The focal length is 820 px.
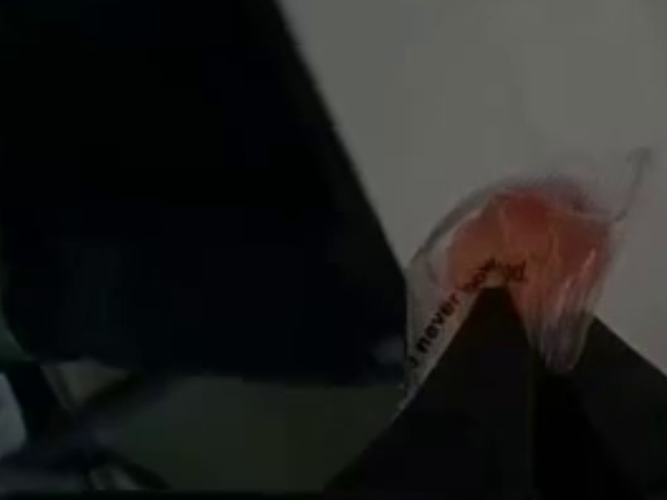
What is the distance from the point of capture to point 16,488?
80.1 cm

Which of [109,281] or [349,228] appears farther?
[109,281]

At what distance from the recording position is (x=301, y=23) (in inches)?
12.82

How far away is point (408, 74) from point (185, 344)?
1.423 ft

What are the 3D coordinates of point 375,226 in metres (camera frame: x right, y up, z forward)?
(0.018, 0.010, 0.334)

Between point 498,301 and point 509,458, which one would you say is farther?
point 498,301

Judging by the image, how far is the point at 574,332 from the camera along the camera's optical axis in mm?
89

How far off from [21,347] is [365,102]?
24.58 inches

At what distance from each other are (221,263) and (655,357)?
1.303ft

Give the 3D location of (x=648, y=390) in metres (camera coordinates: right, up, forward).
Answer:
(0.029, -0.013, 0.074)

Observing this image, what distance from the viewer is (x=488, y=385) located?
7.6 cm

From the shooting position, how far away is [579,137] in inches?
10.59

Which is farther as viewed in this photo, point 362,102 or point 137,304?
point 137,304

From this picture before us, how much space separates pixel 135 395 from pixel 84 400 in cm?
5.4

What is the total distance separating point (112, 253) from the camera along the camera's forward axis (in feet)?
2.283

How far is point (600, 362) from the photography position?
0.080 meters

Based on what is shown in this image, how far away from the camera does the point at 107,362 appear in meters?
0.770

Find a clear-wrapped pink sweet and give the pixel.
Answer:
(506, 258)
